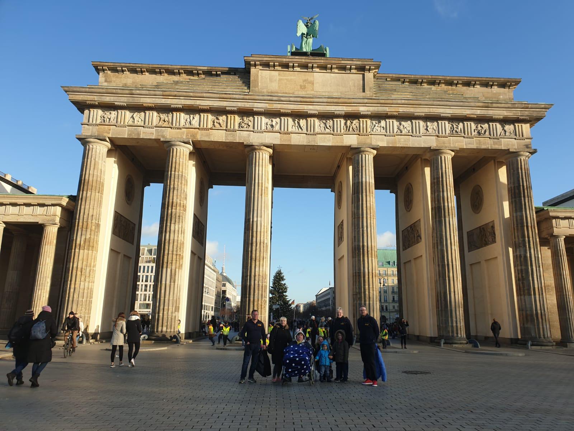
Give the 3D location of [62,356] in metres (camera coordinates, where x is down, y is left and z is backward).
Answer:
(5.38, 8.59, -16.06)

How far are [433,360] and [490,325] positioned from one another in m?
12.5

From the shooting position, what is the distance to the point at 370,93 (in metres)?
27.9

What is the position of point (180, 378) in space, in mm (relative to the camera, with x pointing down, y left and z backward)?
(4193, 2744, -10812)

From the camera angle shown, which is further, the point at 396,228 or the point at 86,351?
the point at 396,228

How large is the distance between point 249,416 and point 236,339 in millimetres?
18623

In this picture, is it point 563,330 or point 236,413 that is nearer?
point 236,413

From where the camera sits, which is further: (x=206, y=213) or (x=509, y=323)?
(x=206, y=213)

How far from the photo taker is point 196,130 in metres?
26.6

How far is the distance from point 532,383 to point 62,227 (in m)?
27.5

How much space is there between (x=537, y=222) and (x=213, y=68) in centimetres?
2416

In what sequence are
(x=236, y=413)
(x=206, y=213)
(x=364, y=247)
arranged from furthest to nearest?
1. (x=206, y=213)
2. (x=364, y=247)
3. (x=236, y=413)

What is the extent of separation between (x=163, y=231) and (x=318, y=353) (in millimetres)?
16473

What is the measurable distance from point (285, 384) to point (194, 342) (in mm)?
18270

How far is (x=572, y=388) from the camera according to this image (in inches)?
388

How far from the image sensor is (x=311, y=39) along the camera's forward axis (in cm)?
3334

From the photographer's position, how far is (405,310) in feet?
106

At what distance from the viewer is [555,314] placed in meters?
28.1

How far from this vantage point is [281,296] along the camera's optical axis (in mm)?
69438

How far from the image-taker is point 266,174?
26688mm

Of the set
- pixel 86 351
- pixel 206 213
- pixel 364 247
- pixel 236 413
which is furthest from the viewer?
pixel 206 213

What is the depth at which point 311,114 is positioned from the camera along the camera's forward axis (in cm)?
2703

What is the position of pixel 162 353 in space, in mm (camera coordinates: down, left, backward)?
(6023, 5443, -18359)
